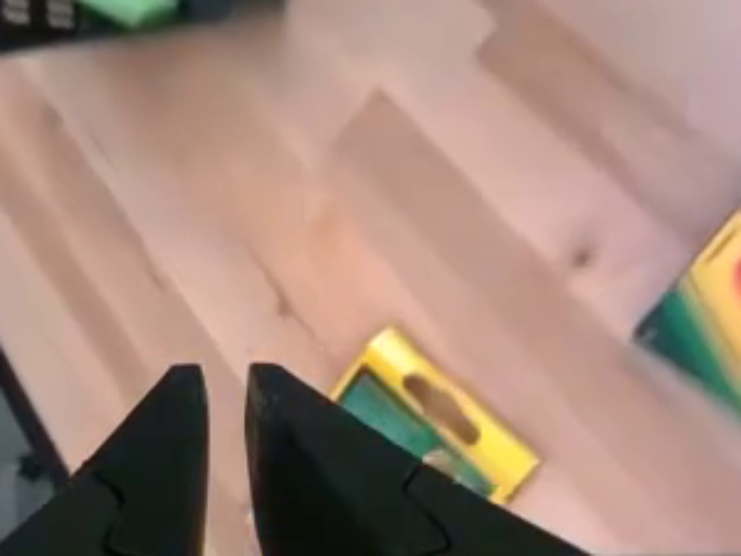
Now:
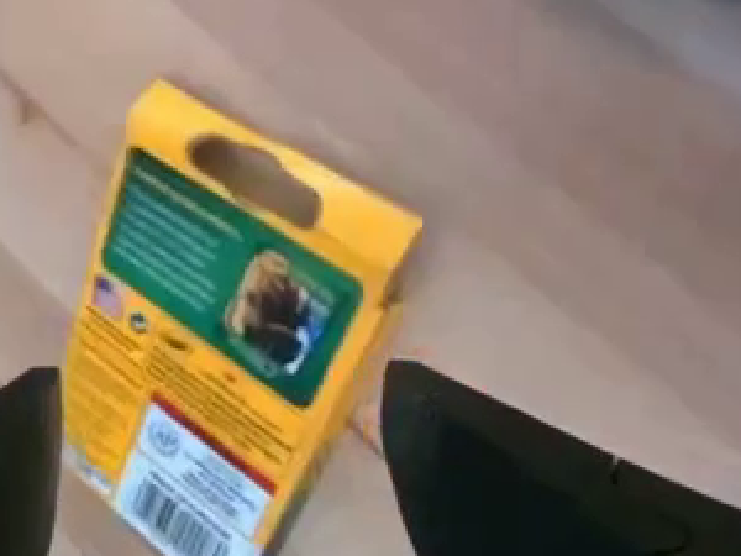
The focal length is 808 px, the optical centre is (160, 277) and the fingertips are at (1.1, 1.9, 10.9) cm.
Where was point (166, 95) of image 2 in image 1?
[395, 341]
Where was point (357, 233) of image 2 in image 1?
[499, 456]
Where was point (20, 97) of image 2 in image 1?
[281, 298]
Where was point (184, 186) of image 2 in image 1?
[393, 396]
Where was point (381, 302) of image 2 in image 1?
[506, 497]
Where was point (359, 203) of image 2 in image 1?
[503, 441]
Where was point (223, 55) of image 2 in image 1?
[436, 331]
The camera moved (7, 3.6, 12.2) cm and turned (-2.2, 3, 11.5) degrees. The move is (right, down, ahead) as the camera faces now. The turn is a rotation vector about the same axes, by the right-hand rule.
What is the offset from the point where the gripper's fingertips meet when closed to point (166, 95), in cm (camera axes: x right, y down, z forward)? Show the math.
In image 1: (395, 341)
Lens distortion: small
With the camera's turn undone = (395, 341) rotated by (2.2, -3, -11.5) degrees = (355, 266)
Disparity in x = 355 − 166 = 189 px
Pixels from centre = 355 − 160 = 195 px
Depth = (focal length × move right − pixels from centre × move ahead) ÷ disparity = (808 × 7 − 195 × 12.2) ÷ 189 = (5656 − 2379) ÷ 189 = 3277 ÷ 189 = 17.3 cm
Right of the camera = (x − centre x) × depth ÷ focal length = (166 − 160) × 17.3 ÷ 808 = 0.1 cm
Down from the camera = (y − centre y) × depth ÷ focal length = (95 − 277) × 17.3 ÷ 808 = -3.9 cm
From the fingertips = (right, down, depth) − fingertips = (0.1, -3.9, 17.3) − (1.1, 1.9, 10.9) = (-1.0, -5.8, 6.4) cm
If I closed now, would that point be between the fingertips? no
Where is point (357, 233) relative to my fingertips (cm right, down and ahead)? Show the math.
In image 1: (499, 456)
Lens distortion: small
With the camera's turn undone = (499, 456) rotated by (2.2, -3, -11.5) degrees = (473, 356)
Disparity in y = 356 − 233 = 123 px
Pixels from centre = 356 − 277 = 79 px
Depth = (focal length × move down − pixels from centre × move ahead) ÷ disparity = (808 × 3.6 − 79 × 12.2) ÷ 123 = (2908.8 − 963.8) ÷ 123 = 1945 ÷ 123 = 15.8 cm
Right of the camera = (x − centre x) × depth ÷ focal length = (357 − 160) × 15.8 ÷ 808 = 3.9 cm
Down from the camera = (y − centre y) × depth ÷ focal length = (233 − 277) × 15.8 ÷ 808 = -0.9 cm
From the fingertips = (right, down, depth) − fingertips = (3.9, -0.9, 15.8) − (1.1, 1.9, 10.9) = (2.8, -2.8, 4.9) cm
If I closed now, would that point be between the fingertips? no
